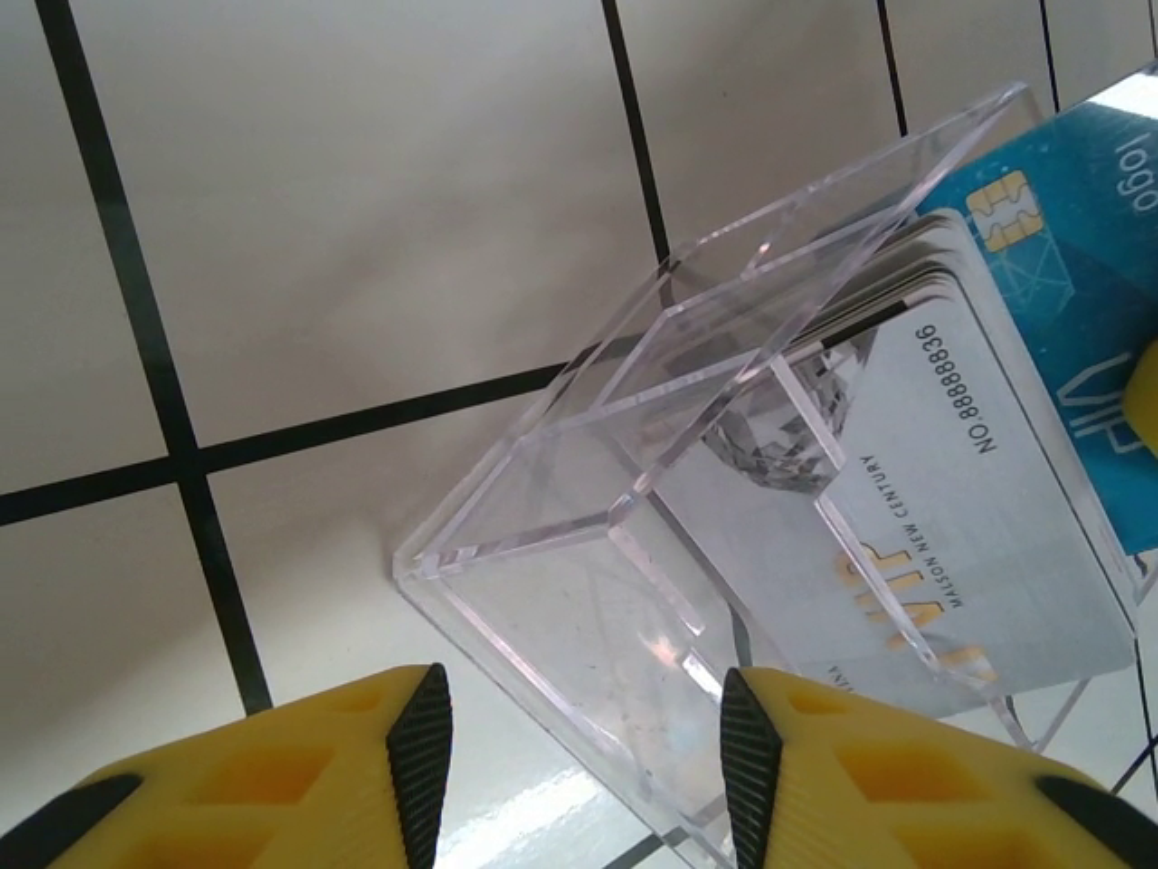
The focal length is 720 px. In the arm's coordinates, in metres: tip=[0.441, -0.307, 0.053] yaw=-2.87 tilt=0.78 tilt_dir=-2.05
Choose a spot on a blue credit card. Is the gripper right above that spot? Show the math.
Blue credit card: at (1059, 207)
Where the gripper would land: (455, 644)
Gap right in the image ≈ 0.071 m
Gap up in the image ≈ 0.074 m
Image right, in the arm's axes = (cos(yaw), sin(yaw)) = (cos(-2.87), sin(-2.87)) = (-0.963, -0.268)
Image up, in the arm's axes = (-sin(yaw), cos(yaw)) = (0.268, -0.963)
Move = gap right × image right + gap up × image up = 0.071 × (-0.963, -0.268) + 0.074 × (0.268, -0.963) = (-0.049, -0.090) m
Target = tip + move = (0.441, -0.307) + (-0.049, -0.090) = (0.392, -0.397) m
Distance to move = √((-0.049)² + (-0.090)²) = 0.102 m
Lined up (within 0.02 m)? 0.102 ≥ 0.02, so no
